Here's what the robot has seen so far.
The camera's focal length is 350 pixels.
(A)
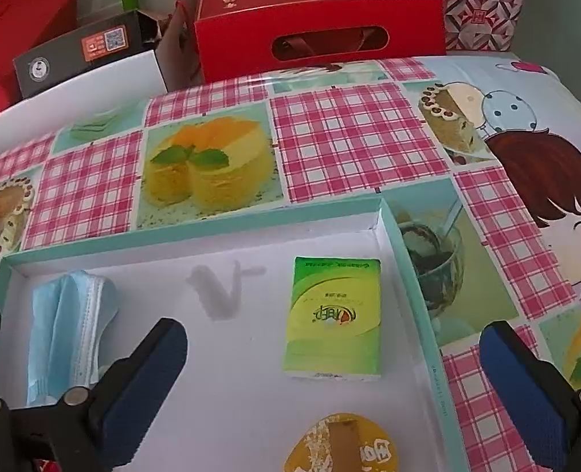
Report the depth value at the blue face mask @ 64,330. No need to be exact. 180 mm
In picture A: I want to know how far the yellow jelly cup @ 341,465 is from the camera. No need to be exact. 133 mm
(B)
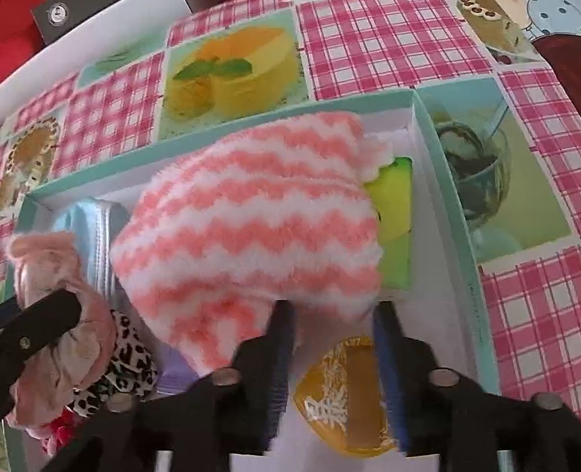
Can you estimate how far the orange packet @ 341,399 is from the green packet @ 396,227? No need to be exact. 74 mm
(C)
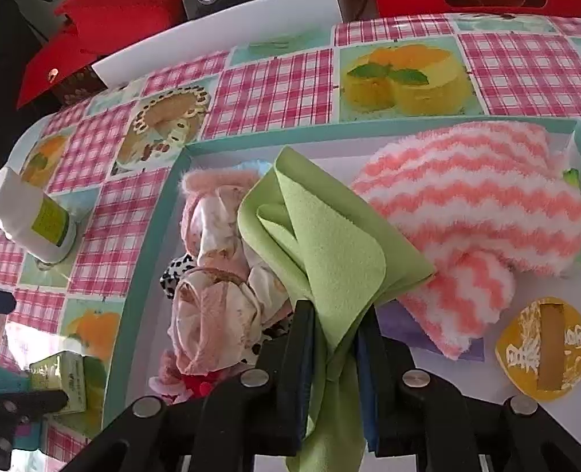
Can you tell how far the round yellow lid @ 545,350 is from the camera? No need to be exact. 125 mm
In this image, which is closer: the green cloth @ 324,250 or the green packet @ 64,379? the green cloth
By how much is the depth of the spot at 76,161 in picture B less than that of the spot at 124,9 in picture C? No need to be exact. 123 mm
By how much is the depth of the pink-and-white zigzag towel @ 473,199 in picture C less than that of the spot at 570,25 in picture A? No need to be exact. 450 mm
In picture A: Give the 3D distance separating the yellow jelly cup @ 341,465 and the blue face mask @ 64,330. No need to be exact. 174 mm
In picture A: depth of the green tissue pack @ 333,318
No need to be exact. 167 mm
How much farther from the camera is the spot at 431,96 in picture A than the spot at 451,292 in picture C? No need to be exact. 152 mm
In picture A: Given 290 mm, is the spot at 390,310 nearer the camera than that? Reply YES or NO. YES
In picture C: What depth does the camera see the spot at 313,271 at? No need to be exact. 107 mm
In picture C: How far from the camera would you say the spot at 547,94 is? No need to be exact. 208 mm
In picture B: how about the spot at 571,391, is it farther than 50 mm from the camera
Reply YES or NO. YES
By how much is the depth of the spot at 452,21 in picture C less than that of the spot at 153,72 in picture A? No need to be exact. 69 mm
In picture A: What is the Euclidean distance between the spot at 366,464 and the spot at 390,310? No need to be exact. 87 mm
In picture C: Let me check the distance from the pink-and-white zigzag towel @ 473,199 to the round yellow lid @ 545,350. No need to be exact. 82 mm
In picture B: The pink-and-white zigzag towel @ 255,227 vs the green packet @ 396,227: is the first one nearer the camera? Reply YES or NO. YES
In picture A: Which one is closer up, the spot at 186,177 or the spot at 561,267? the spot at 561,267
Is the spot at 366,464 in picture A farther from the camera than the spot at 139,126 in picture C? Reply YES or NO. NO
